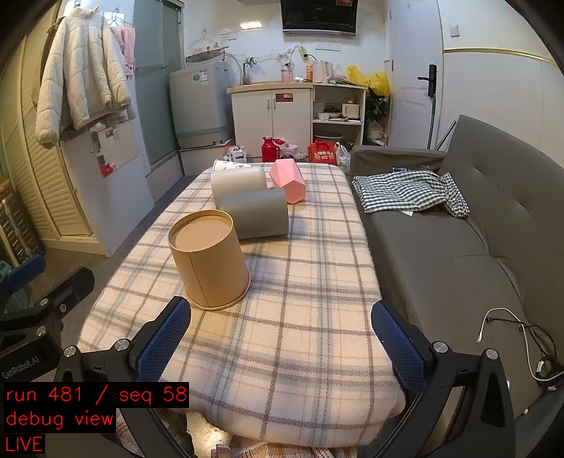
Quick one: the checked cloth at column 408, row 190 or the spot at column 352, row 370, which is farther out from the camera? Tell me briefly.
Looks like the checked cloth at column 408, row 190.
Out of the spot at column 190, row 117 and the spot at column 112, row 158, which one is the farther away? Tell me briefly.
Looks like the spot at column 190, row 117.
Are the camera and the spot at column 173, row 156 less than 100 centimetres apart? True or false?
false
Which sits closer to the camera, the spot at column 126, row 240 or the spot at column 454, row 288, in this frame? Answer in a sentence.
The spot at column 454, row 288 is closer to the camera.
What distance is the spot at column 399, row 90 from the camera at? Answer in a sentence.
The spot at column 399, row 90 sits about 144.6 centimetres away.
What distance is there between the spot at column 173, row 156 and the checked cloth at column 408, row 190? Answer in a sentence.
That's roughly 196.5 centimetres.
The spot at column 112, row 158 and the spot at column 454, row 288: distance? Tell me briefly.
Roughly 178.9 centimetres.
